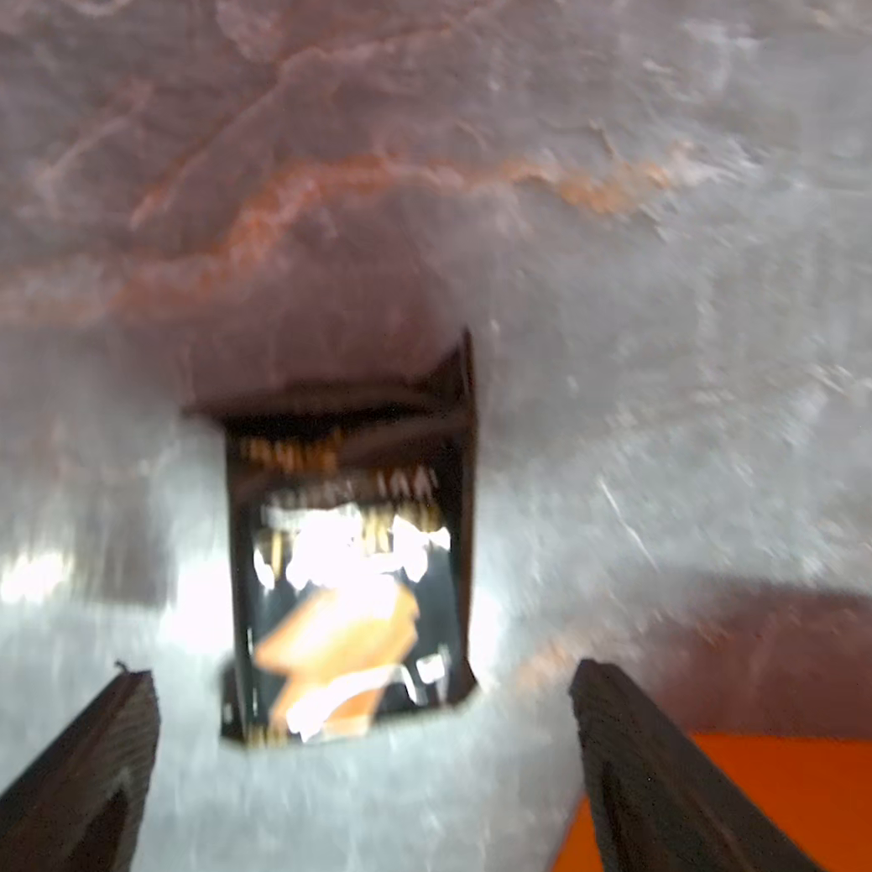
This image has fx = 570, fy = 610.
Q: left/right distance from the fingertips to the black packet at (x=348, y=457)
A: left 0.3 cm
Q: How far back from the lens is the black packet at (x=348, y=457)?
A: 8.6 cm
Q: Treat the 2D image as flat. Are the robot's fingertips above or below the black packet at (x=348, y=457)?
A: below
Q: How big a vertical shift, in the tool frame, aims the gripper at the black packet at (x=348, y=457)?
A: up 3.9 cm
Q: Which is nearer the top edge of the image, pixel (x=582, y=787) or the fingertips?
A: the fingertips
